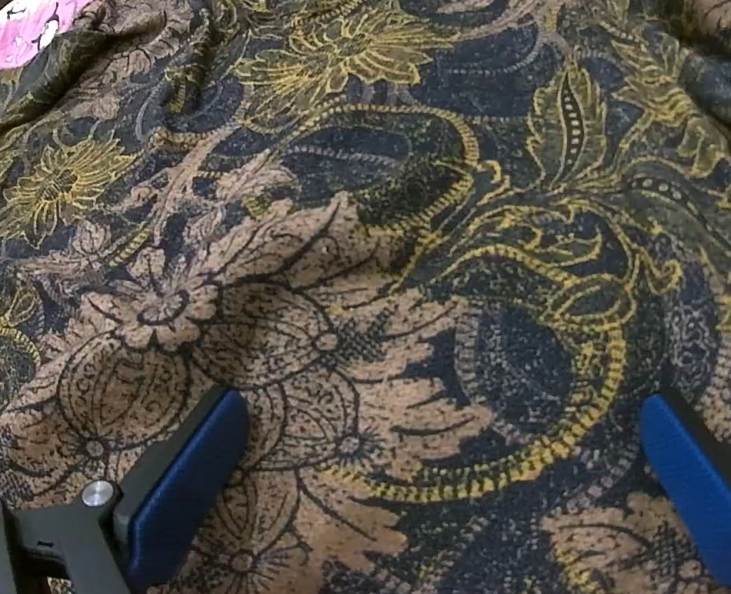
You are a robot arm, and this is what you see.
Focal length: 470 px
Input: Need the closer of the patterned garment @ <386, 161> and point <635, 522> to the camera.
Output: Point <635, 522> is closer.
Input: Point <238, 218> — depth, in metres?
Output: 0.150 metres, roughly.
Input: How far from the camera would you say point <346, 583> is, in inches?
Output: Approximately 3.6 inches.
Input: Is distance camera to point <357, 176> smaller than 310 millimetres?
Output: yes
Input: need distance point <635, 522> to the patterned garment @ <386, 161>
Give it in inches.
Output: It comes to 5.0 inches.
